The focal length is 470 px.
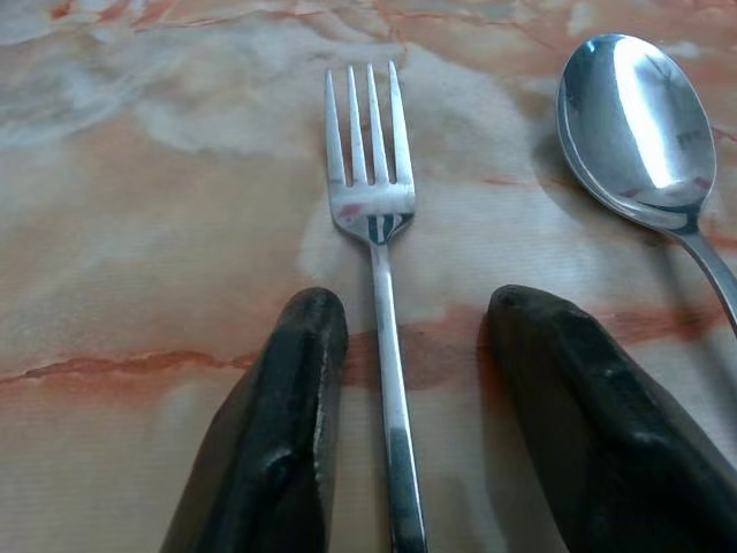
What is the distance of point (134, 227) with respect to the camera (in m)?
0.121

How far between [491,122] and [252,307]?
8.9 centimetres

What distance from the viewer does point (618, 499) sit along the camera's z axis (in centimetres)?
5.8

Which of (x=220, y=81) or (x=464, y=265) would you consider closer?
(x=464, y=265)

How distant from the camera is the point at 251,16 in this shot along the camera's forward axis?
6.78 inches

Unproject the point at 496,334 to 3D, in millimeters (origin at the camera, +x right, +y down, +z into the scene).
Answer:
(25, 12, 94)

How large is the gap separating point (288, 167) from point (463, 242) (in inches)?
2.18

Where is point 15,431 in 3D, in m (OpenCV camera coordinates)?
(-0.074, 0.032, 0.095)

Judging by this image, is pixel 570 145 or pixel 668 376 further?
pixel 570 145

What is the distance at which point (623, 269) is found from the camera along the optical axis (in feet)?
0.358

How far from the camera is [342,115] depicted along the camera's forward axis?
140 mm

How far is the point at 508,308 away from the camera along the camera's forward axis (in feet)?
0.291

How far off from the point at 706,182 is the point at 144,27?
192 mm

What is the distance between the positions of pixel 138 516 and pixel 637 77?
0.558ft

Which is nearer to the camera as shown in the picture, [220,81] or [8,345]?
[8,345]

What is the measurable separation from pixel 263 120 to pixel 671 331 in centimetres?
12.4

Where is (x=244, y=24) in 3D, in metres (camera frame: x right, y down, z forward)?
(-0.047, -0.092, 0.170)

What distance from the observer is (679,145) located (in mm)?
128

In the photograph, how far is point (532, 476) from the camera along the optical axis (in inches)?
3.31

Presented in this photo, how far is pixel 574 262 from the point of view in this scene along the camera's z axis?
11.0 centimetres
